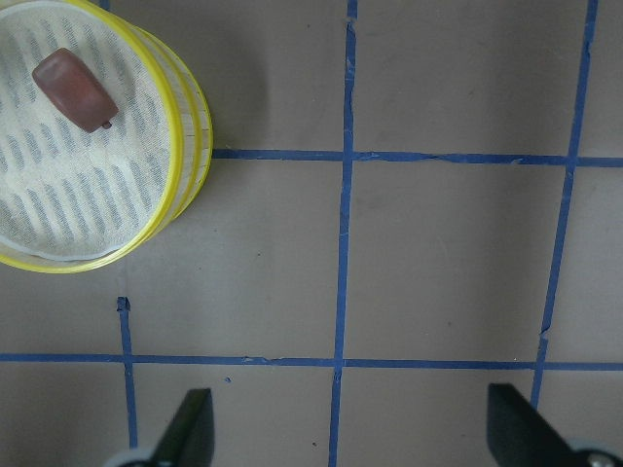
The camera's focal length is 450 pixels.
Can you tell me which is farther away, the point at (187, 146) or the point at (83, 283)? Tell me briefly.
The farther one is the point at (83, 283).
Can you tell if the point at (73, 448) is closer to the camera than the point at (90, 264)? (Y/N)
N
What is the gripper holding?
Nothing
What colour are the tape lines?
Blue
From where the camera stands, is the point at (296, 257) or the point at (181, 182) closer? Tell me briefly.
The nearer one is the point at (181, 182).
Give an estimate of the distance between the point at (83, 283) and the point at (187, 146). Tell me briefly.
Just about 234 millimetres.
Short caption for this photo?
Round basket on a taped grid surface
